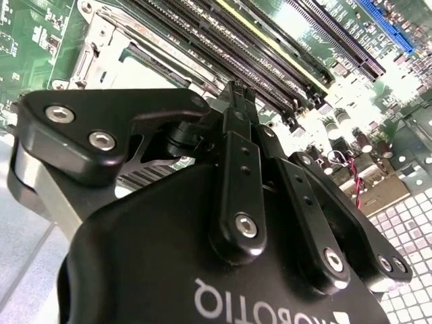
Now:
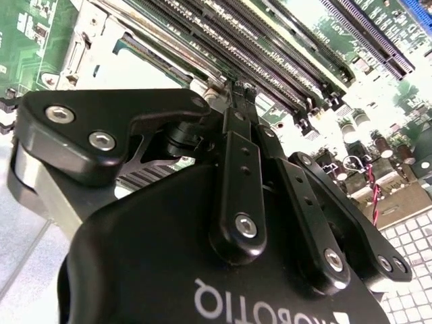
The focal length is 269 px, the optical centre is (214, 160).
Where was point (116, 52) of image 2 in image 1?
[122, 60]
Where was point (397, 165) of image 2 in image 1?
[378, 159]
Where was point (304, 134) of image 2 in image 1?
[291, 131]
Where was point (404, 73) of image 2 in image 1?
[376, 75]
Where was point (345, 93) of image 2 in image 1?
[326, 94]
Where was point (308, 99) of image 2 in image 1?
[295, 100]
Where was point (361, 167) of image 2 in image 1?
[344, 161]
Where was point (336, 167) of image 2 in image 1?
[322, 162]
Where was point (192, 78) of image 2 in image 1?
[190, 82]
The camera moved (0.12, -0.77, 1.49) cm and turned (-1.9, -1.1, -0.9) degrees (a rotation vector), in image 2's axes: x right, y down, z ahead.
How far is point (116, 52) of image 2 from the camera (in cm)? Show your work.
In image 1: (122, 60)
Lens distortion: small
With the camera's turn undone = (122, 60) rotated by (1.9, 1.1, 0.9) degrees = (128, 49)
Parallax in x = 128 - 116 = 12 px
Pixels from centre = 128 - 214 = -86 px
Depth = (focal length · move right - pixels from centre · move ahead) / parallax = (269 · 0.12 - (-86) · 1.49) / 12 = (32.28 - (-128.14)) / 12 = 160.42 / 12 = 13.4 cm
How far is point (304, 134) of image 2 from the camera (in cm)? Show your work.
In image 1: (291, 131)
Lens distortion: small
With the camera's turn undone = (291, 131) rotated by (1.9, 1.1, 0.9) degrees = (297, 123)
Parallax in y = 123 - 134 = -11 px
Pixels from centre = 123 - 160 = -37 px
Depth = (focal length · move down - pixels from centre · move ahead) / parallax = (269 · (-0.77) - (-37) · 1.49) / (-11) = (-207.13 - (-55.13)) / (-11) = -152 / (-11) = 13.8 cm
